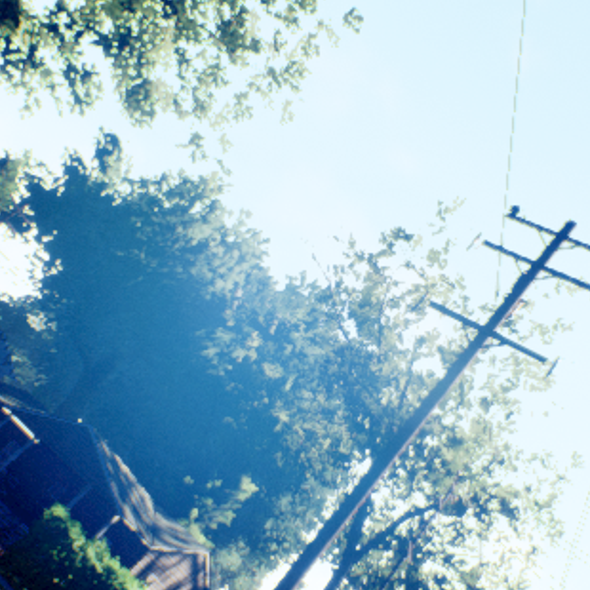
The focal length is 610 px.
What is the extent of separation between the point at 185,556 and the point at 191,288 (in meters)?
31.3

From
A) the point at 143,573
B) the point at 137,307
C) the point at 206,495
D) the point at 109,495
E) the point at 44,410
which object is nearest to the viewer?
the point at 109,495

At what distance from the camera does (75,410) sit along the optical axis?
68.2m

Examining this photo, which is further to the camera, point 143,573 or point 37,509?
point 37,509

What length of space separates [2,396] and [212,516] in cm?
2419

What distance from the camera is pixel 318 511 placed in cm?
6818

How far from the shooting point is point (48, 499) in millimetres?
41808

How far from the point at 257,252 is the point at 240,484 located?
23.4 meters

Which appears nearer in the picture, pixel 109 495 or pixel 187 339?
pixel 109 495

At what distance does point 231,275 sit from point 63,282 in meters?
15.9

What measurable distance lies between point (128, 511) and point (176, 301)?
33.8 meters

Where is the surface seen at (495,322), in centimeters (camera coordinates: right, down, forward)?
(319, 46, 934)

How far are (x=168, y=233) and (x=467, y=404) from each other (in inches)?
1613

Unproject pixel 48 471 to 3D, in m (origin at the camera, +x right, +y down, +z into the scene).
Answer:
(-15.38, 11.27, 39.57)

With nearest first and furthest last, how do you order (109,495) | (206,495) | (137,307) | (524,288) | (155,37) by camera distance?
(524,288)
(155,37)
(109,495)
(206,495)
(137,307)

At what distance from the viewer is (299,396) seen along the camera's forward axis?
59701 millimetres

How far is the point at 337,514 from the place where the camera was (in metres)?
7.67

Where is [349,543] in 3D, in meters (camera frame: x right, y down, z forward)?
(3.18, 14.16, 33.68)

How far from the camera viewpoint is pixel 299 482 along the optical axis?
65895 mm

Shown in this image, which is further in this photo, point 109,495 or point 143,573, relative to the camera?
point 143,573

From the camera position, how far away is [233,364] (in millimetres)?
55994

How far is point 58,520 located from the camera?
24.1 m

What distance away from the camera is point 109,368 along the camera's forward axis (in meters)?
64.2
